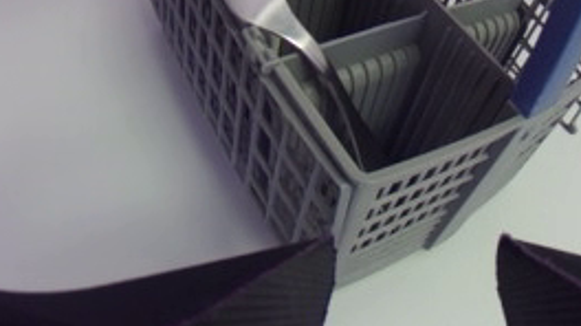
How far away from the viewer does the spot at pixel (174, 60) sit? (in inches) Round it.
12

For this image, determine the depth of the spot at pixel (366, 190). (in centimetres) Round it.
14

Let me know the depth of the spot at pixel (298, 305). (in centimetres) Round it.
10

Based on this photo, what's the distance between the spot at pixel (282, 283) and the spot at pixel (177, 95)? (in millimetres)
226

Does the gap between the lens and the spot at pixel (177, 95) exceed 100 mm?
yes

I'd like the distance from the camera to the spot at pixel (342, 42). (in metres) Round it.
0.18

